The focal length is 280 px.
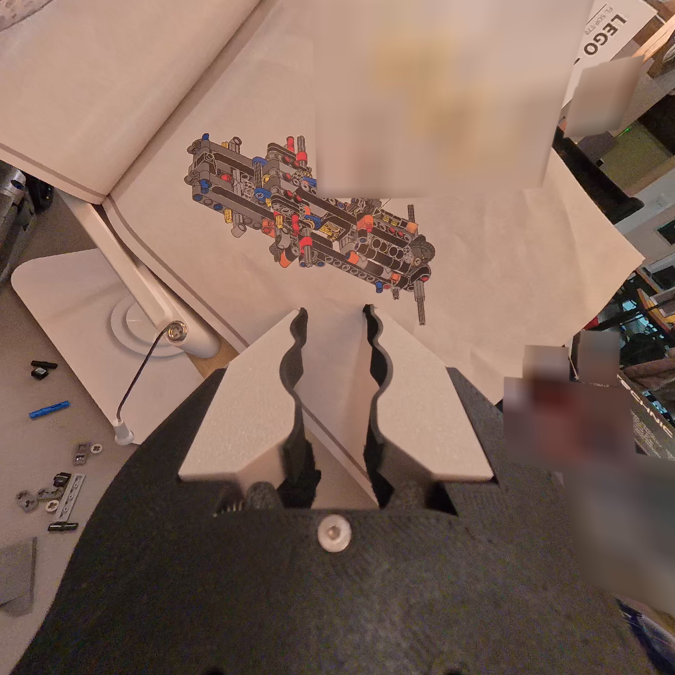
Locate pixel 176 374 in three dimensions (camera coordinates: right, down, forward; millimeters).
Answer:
(-170, 40, 299)

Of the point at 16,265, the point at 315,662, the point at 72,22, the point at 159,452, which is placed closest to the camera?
the point at 315,662

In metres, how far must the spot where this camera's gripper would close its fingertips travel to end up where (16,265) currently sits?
0.34

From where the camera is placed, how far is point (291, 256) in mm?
149

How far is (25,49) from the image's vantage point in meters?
0.12

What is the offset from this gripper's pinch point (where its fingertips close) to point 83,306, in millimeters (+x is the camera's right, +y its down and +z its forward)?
(-257, -16, 134)

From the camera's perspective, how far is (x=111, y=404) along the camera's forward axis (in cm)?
25.9

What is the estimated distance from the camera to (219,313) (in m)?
0.15

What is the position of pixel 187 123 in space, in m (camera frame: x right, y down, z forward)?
(-0.079, -0.113, 0.150)

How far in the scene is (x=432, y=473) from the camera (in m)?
0.06

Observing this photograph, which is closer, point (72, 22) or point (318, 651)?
point (318, 651)

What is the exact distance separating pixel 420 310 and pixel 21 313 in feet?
1.16

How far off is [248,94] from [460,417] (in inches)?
7.25

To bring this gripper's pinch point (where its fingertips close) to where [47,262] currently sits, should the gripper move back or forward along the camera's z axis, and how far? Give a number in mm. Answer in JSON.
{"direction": "forward", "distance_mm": 137}

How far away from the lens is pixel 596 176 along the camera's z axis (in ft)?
2.29

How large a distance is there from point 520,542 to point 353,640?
0.03 m

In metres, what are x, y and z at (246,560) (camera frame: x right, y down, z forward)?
(-0.015, 0.036, 0.046)

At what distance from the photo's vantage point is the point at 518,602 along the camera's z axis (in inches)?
1.65

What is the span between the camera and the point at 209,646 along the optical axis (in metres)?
0.04

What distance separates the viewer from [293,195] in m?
0.15

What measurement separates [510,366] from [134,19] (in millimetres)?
243

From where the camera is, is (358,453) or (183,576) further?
(358,453)

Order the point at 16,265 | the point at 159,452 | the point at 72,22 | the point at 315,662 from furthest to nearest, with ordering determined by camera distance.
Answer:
the point at 16,265, the point at 72,22, the point at 159,452, the point at 315,662

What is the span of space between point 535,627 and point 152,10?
23.9 centimetres

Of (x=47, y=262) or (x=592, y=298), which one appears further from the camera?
(x=47, y=262)

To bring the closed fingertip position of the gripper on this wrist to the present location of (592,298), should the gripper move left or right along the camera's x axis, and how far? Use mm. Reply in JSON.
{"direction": "right", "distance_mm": 131}

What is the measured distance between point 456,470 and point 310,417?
9.8cm
